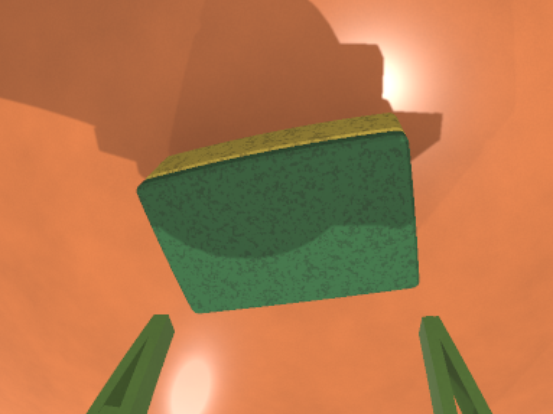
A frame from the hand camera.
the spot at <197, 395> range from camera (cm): 22
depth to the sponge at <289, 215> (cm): 12
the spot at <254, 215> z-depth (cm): 12
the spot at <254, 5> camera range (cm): 12
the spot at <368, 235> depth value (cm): 12
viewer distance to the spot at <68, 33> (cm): 13
